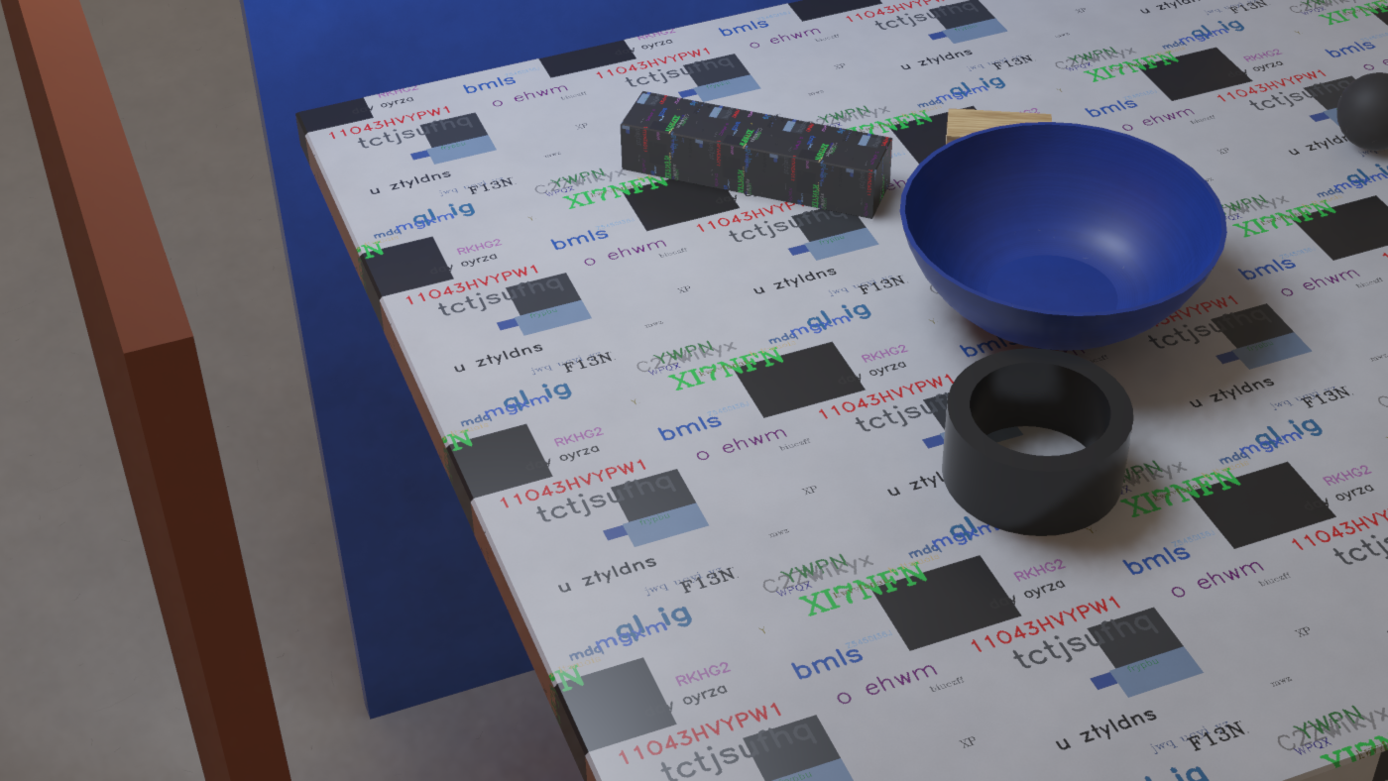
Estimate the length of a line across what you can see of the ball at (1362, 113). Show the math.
Real size ~ 4.7 cm
Edges: (1362, 75), (1362, 148)
Size in the image = 148 - 75 = 73 px
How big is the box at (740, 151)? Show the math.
Real size ~ 17.7 cm
Edges: (621, 129), (889, 179)
Size in the image = sqrt((889 - 621)**2 + (179 - 129)**2) = 273 px
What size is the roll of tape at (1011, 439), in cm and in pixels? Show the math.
Real size ~ 9.7 cm
Edges: (945, 434), (1128, 450)
Size in the image = sqrt((1128 - 945)**2 + (450 - 434)**2) = 184 px
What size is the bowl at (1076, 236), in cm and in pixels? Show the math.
Real size ~ 18.6 cm
Edges: (906, 236), (1225, 236)
Size in the image = 1225 - 906 = 319 px
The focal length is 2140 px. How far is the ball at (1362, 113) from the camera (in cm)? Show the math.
Distance from the camera = focal length * real size / size in the image = 2140 * 4.7 / 73 = 137.8 cm
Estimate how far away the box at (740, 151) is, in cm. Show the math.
Distance from the camera = focal length * real size / size in the image = 2140 * 17.7 / 273 = 138.7 cm
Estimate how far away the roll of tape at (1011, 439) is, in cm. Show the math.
Distance from the camera = focal length * real size / size in the image = 2140 * 9.7 / 184 = 112.8 cm
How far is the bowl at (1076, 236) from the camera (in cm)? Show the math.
Distance from the camera = focal length * real size / size in the image = 2140 * 18.6 / 319 = 124.8 cm
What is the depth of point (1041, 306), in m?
1.29
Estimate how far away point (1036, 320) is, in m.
1.20
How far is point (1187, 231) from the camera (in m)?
1.29
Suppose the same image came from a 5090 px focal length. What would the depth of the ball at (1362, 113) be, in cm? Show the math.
Distance from the camera = focal length * real size / size in the image = 5090 * 4.7 / 73 = 327.7 cm
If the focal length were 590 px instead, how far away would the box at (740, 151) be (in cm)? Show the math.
Distance from the camera = focal length * real size / size in the image = 590 * 17.7 / 273 = 38.3 cm
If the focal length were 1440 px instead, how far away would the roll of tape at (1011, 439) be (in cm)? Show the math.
Distance from the camera = focal length * real size / size in the image = 1440 * 9.7 / 184 = 75.9 cm
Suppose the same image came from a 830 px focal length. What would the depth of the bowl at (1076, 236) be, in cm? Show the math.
Distance from the camera = focal length * real size / size in the image = 830 * 18.6 / 319 = 48.4 cm
